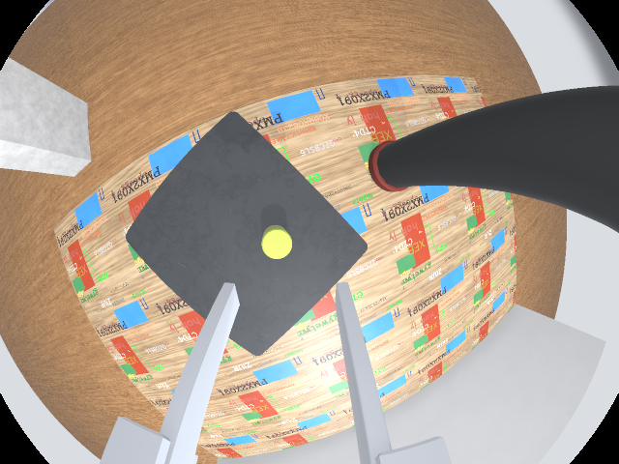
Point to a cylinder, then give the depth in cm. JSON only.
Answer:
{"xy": [277, 242], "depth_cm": 26.9}

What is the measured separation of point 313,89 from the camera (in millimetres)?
316

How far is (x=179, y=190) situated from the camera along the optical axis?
29.5 centimetres

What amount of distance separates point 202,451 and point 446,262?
2336mm

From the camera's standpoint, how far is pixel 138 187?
0.279 metres

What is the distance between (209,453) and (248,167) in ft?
7.652

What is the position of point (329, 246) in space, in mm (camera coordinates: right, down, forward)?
(32, 24, 350)

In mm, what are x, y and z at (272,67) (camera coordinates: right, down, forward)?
(-189, -835, 867)

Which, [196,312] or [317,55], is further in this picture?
[317,55]

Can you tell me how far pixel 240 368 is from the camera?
0.345 m

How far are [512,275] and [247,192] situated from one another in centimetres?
80.9

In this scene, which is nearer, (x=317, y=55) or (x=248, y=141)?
(x=248, y=141)

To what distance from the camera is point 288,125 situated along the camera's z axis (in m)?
0.316

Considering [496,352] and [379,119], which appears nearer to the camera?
[379,119]

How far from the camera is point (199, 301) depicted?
1.045 feet

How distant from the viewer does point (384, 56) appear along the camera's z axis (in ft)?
3.164

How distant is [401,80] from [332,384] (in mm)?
658

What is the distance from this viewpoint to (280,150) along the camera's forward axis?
0.319 m
